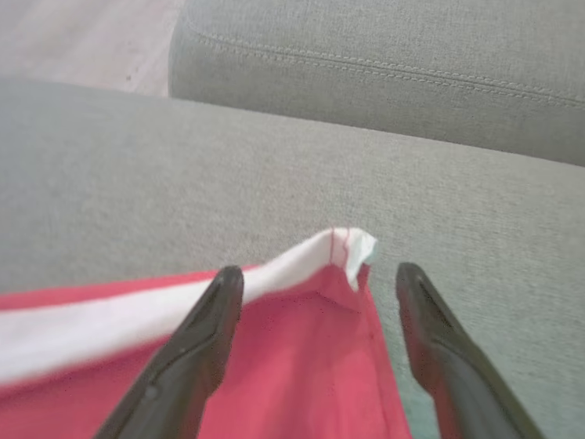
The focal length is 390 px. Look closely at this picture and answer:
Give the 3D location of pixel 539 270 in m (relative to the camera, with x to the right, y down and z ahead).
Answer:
(0.116, 0.024, 0.174)

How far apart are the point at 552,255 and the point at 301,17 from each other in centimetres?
28.8

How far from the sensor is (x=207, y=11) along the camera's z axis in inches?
15.27

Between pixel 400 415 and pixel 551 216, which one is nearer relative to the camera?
pixel 400 415

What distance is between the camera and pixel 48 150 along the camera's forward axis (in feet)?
0.76

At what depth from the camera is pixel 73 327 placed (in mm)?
155

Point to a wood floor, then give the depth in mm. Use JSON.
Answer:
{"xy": [6, 3], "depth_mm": 1085}

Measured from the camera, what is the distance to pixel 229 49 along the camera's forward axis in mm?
367

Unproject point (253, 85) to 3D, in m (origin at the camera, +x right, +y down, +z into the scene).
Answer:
(-0.036, -0.124, 0.371)

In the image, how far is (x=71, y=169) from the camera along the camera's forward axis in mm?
220

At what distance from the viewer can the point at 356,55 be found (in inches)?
13.33

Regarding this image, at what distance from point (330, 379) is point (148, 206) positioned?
12.4cm

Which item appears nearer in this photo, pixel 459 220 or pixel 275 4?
pixel 459 220

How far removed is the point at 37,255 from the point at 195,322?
13.9 centimetres

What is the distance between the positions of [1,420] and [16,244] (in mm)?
85

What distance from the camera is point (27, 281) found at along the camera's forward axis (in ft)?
0.58

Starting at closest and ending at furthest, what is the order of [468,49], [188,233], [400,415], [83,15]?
[400,415] → [188,233] → [468,49] → [83,15]

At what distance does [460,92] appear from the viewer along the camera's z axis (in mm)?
323
